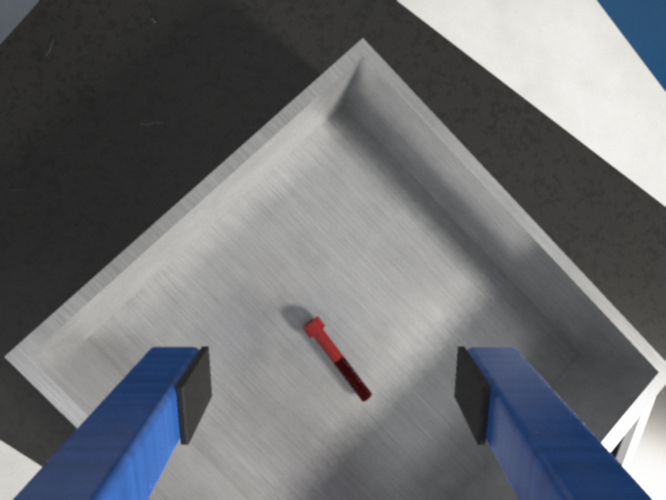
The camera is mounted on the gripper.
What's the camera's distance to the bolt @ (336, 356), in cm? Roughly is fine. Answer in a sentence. It's roughly 25 cm from the lens.
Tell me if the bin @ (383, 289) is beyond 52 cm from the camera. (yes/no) No
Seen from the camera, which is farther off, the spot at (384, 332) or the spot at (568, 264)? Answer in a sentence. The spot at (384, 332) is the farther one.
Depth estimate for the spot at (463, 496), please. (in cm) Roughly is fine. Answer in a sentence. The spot at (463, 496) sits about 26 cm away.
